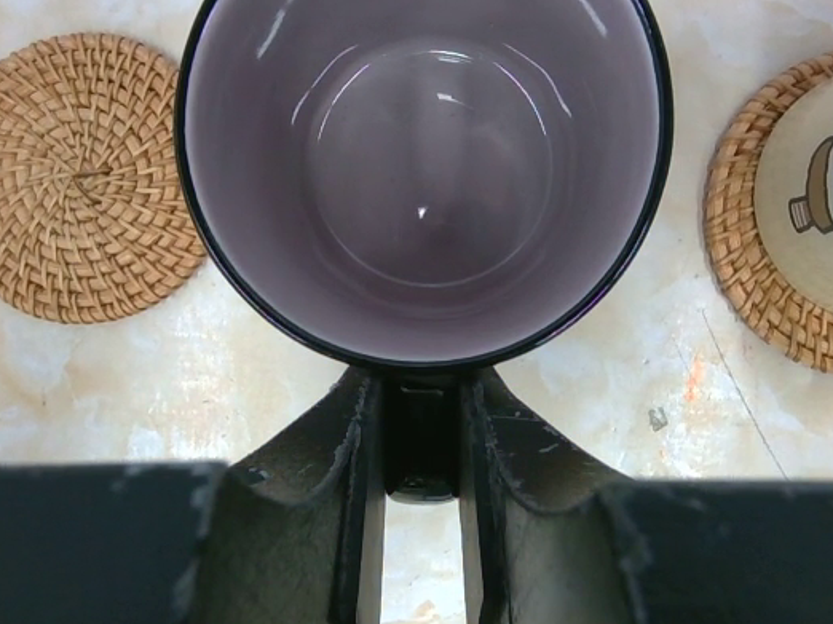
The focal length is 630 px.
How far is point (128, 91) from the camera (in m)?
0.206
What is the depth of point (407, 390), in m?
0.122
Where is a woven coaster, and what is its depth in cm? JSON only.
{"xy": [67, 214], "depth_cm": 20.7}
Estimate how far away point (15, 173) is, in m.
0.208
